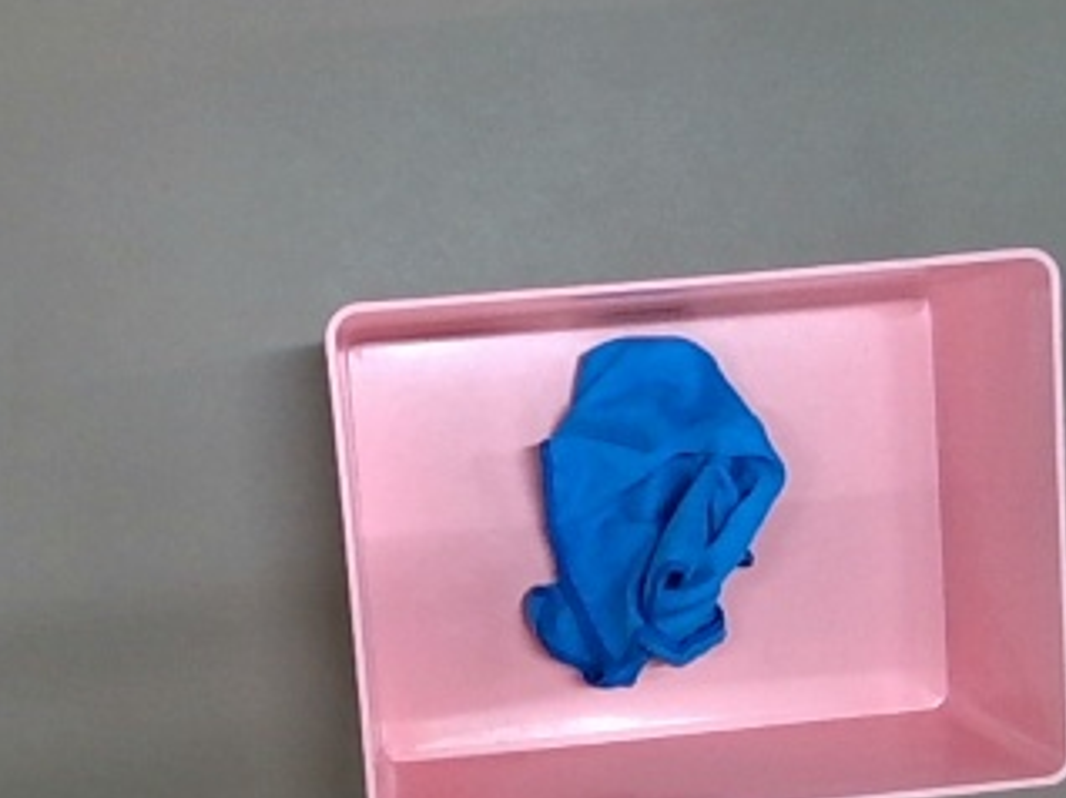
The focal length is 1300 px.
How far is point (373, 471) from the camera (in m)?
0.654
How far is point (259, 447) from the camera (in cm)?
65.2
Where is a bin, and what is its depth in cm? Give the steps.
Pixel: (1000, 541)
Opposite edges: (351, 580), (1062, 522)
Apparent size = √((1062 − 351)² + (580 − 522)²) = 713 px
Real size ≈ 33.2 cm
Distance = focal length × real size ÷ apparent size = 1300 × 33.2 ÷ 713 = 60.5 cm
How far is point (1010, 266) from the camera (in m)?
0.576
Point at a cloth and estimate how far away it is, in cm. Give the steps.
Pixel: (648, 514)
Opposite edges: (580, 671), (707, 354)
Apparent size = √((707 − 580)² + (671 − 354)²) = 341 px
Real size ≈ 16.8 cm
Distance = focal length × real size ÷ apparent size = 1300 × 16.8 ÷ 341 = 64.0 cm
